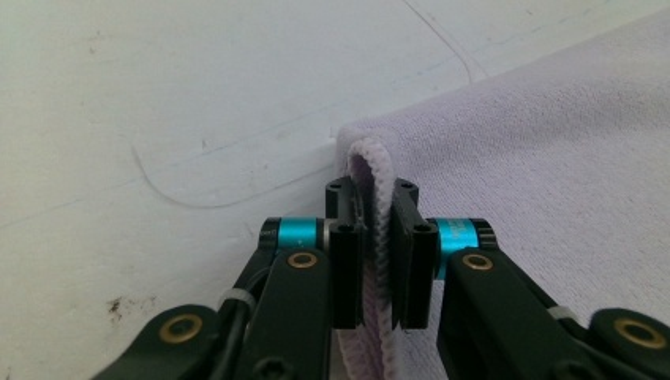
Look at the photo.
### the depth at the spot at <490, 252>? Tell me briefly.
The range from the camera to the spot at <490, 252> is 74 mm.

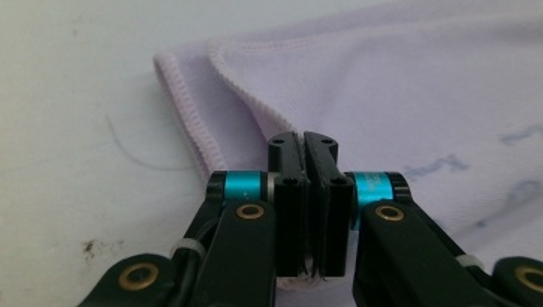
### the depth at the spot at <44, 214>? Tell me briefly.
The range from the camera to the spot at <44, 214> is 112 mm.

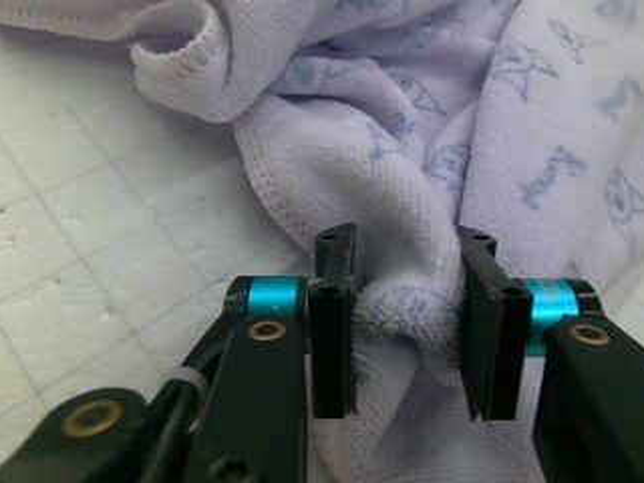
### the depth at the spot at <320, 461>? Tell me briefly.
The range from the camera to the spot at <320, 461> is 82 mm.

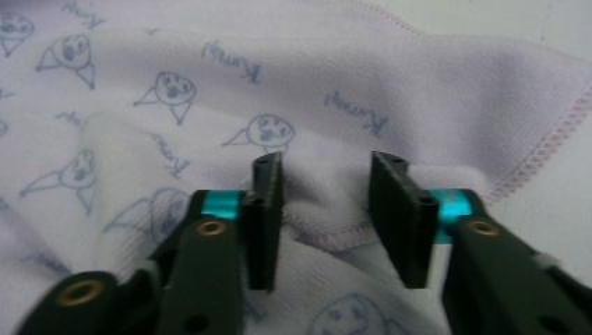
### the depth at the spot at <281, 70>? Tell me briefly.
The range from the camera to the spot at <281, 70> is 110 mm.

